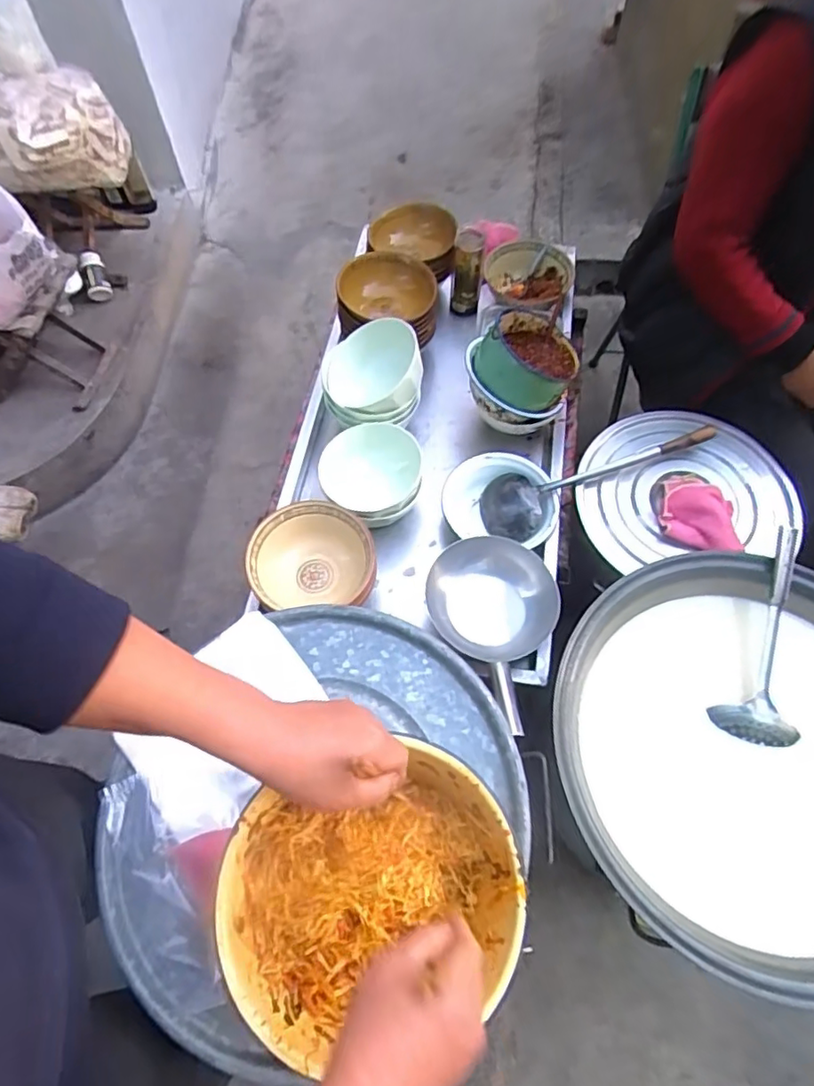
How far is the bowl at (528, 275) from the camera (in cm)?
127.3
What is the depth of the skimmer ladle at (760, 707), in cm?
81.4
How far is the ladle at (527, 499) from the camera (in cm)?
102.7
